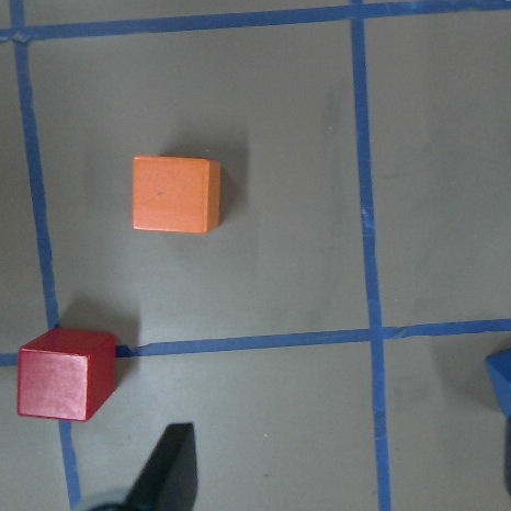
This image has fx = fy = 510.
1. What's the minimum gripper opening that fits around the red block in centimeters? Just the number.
6.5
